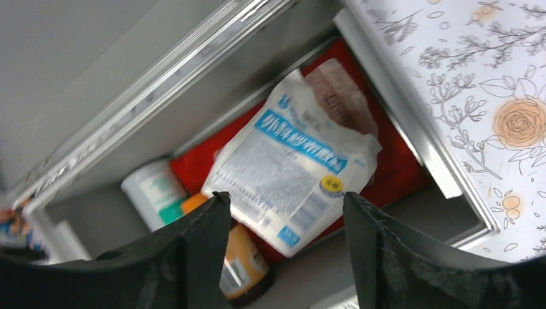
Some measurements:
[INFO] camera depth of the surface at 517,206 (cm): 24.3
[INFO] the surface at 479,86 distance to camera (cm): 24.0
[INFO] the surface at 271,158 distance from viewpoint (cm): 21.5
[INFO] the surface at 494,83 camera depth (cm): 23.7
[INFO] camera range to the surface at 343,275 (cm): 19.5
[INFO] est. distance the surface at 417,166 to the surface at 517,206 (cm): 9.5
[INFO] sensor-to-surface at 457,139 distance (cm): 24.9
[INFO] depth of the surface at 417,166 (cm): 23.8
